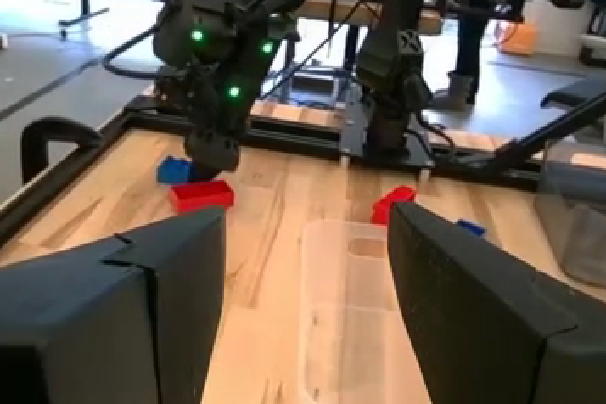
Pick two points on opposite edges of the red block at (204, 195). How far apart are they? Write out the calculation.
Physical size ≈ 7.0 cm
Edges: (170, 200), (233, 192)
Size in the image = sqrt((233 - 170)^2 + (200 - 192)^2) = 64 px
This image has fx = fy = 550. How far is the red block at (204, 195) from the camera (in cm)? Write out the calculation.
Depth = focal length * physical size / size in the image = 550 * 7.0 / 64 = 60.2 cm
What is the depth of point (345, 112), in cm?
86.1
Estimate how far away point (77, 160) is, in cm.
67.3
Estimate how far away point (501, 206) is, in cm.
69.0
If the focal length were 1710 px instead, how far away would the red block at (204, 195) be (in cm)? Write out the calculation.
Depth = focal length * physical size / size in the image = 1710 * 7.0 / 64 = 187.0 cm
